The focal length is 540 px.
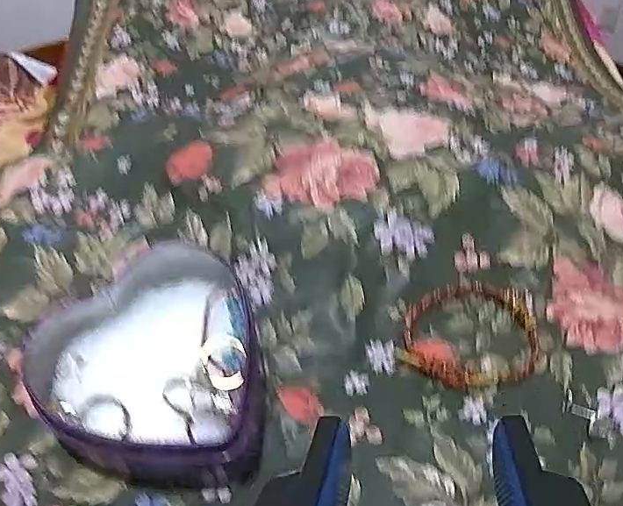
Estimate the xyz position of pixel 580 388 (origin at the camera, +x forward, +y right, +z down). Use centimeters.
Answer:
(21.7, 12.0, 6.1)

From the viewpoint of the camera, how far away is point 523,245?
265mm

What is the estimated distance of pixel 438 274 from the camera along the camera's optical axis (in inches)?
10.04

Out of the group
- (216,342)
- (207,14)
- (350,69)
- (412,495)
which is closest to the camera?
(412,495)

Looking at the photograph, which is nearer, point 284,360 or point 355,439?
point 355,439

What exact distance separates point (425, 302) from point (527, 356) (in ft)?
0.18

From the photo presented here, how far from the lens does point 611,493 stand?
17.7 cm

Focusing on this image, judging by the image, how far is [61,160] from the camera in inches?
12.75

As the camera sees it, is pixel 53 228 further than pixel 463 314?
Yes

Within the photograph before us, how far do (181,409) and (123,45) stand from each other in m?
0.49

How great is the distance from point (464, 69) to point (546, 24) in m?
0.22

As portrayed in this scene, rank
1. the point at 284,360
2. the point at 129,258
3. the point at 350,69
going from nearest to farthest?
the point at 284,360
the point at 129,258
the point at 350,69

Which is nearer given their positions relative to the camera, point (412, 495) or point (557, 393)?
point (412, 495)

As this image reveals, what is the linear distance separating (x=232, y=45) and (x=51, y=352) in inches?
19.35

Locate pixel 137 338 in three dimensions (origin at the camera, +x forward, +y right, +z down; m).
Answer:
(0.216, -0.074, 0.034)

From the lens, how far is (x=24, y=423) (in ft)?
0.68

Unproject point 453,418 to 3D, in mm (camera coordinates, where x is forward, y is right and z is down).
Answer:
(208, 57, 68)

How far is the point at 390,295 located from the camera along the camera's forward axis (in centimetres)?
25.0

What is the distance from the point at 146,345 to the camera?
8.38 inches

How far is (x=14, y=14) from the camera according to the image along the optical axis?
4.374 feet

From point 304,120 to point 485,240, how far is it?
133mm

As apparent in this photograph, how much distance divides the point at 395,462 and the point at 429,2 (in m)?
0.64

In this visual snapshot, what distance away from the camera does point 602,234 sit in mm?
268
